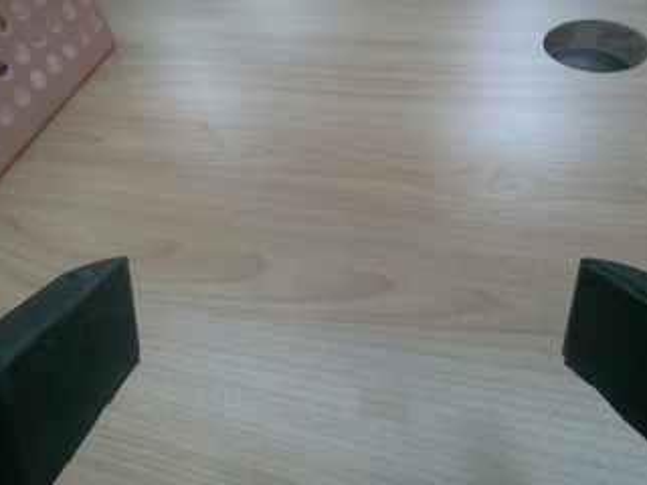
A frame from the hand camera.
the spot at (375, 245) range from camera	17.6 cm.
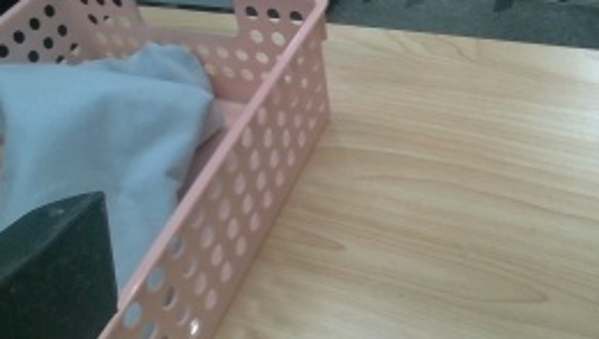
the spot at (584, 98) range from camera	29.5 cm.
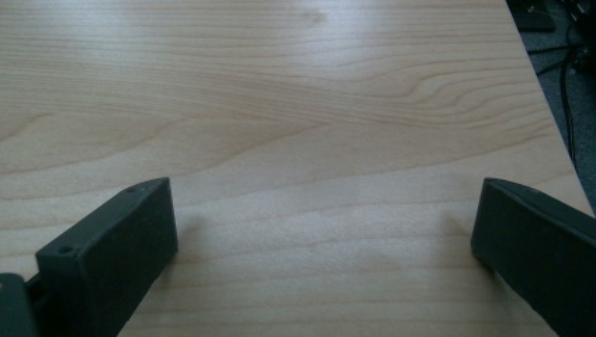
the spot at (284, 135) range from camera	11.5 cm.
